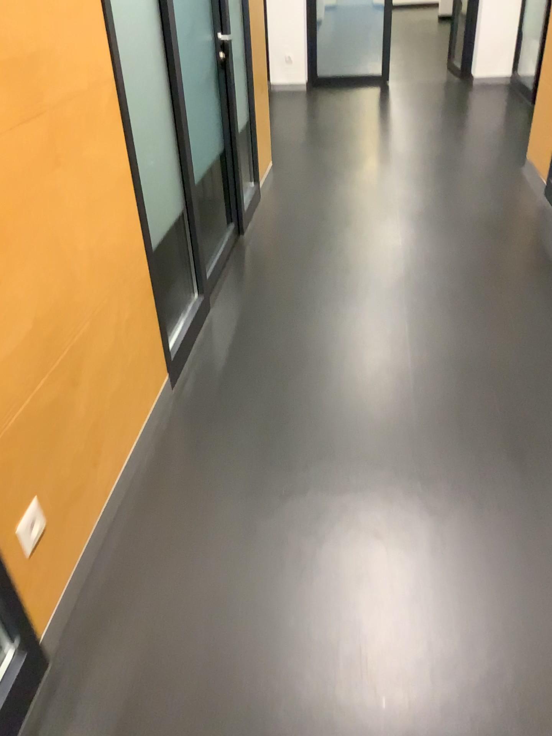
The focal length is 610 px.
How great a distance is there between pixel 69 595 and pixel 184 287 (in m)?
1.28

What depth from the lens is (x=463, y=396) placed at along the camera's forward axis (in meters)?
2.17

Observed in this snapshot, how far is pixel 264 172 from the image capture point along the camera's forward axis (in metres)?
4.20

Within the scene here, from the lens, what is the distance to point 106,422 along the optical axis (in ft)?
5.61

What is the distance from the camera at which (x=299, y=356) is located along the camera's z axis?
2.42m

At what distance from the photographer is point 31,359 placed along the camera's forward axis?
129 centimetres

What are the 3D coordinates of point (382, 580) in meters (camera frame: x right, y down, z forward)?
(0.27, 0.56, 1.55)

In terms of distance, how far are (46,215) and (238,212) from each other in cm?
253

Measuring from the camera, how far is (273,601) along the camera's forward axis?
4.99 feet

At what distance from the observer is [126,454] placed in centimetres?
189

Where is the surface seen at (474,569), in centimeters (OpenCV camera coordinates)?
(51, 53, 156)

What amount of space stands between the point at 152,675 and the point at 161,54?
1.86 m

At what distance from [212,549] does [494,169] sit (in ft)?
11.9

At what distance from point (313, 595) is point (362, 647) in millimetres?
175

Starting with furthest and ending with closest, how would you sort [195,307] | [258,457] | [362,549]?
[195,307], [258,457], [362,549]

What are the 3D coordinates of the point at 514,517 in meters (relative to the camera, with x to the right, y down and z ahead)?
(0.67, 0.44, 1.70)

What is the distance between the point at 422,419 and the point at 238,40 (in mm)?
2662

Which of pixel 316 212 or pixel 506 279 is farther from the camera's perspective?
pixel 316 212

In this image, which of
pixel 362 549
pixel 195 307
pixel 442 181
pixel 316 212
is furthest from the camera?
pixel 442 181

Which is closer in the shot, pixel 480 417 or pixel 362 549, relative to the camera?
pixel 362 549

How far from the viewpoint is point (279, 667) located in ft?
4.54

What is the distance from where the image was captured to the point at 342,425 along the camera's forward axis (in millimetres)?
2055

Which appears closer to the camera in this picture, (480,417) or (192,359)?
(480,417)
